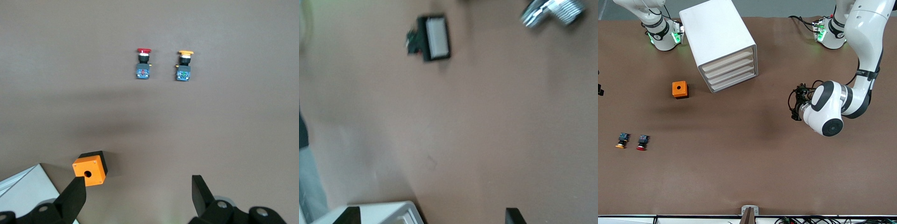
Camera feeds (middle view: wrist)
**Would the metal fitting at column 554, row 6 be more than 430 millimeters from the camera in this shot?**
no

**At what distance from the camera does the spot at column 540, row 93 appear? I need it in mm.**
240 millimeters

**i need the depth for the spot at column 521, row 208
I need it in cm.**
29.1 centimeters

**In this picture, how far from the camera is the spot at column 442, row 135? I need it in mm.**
346 millimeters

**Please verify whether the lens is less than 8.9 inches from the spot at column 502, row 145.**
no

